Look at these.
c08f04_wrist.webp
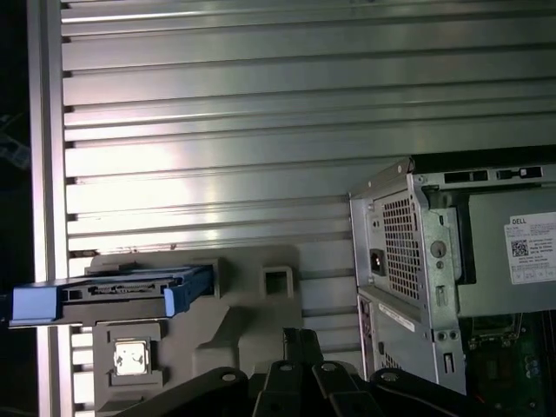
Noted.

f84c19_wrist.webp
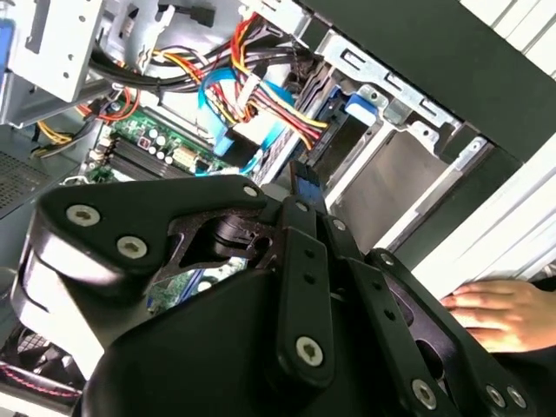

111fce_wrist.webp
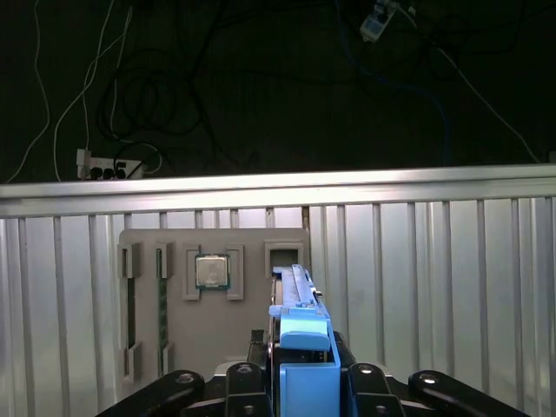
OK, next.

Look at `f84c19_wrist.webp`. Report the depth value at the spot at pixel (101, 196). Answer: It's 7.9 centimetres away.
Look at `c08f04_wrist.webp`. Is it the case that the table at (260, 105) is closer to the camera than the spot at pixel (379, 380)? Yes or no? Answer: No.
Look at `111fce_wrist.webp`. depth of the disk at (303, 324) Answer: 13.4 centimetres from the camera.
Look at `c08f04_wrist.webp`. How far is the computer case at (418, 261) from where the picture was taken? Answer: 20.8 centimetres.
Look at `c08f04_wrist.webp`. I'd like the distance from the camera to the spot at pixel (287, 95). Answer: 37.9 centimetres or so.
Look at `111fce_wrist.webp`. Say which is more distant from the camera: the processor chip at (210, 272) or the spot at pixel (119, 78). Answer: The spot at pixel (119, 78) is farther.
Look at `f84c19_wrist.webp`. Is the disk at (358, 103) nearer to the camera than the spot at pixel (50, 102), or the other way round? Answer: Looks like the disk at (358, 103).
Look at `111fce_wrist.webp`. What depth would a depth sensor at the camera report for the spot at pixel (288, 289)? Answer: 19.0 centimetres.
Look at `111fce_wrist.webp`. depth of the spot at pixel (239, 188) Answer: The depth is 38.4 centimetres.
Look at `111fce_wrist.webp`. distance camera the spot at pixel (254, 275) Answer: It's roughly 37.5 centimetres from the lens.
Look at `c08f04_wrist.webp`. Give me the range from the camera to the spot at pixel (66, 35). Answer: Looks like 37.8 centimetres.
